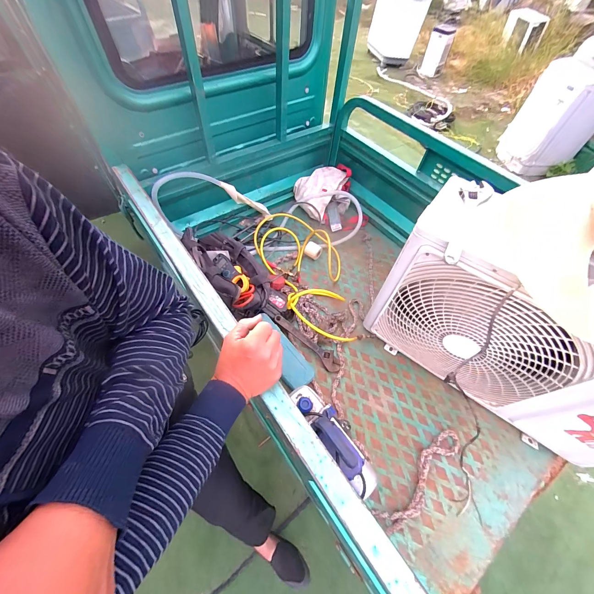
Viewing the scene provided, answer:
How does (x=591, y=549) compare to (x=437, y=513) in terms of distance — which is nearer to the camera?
(x=437, y=513)

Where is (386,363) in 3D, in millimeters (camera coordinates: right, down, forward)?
(332, 247, 1012)

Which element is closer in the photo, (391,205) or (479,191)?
(479,191)

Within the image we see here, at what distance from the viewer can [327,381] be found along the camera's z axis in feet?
3.126

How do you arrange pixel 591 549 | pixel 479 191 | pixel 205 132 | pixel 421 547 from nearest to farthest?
pixel 479 191
pixel 421 547
pixel 205 132
pixel 591 549

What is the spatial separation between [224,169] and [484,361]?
113.7 cm

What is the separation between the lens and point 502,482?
81.7cm

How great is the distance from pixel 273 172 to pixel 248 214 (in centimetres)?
23.6

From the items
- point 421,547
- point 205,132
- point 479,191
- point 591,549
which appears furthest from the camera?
point 591,549

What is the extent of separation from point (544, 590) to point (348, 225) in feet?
5.715

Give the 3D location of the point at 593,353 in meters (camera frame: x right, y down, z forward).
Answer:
(0.607, 0.115, 0.558)

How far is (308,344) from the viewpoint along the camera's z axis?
993 millimetres

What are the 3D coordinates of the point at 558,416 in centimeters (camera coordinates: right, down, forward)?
(70.3, 32.1, 73.4)

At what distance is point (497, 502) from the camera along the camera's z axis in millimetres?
793

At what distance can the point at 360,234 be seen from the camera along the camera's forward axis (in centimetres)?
135.6

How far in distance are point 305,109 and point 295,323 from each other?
1.021m

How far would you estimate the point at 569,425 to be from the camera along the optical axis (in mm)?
730

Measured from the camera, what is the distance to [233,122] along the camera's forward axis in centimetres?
108.5

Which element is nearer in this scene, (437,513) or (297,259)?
(437,513)

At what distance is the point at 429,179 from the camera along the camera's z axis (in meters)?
1.096

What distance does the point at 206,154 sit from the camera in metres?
1.088

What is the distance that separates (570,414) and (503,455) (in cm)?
26.0

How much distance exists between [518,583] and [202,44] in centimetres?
357.8
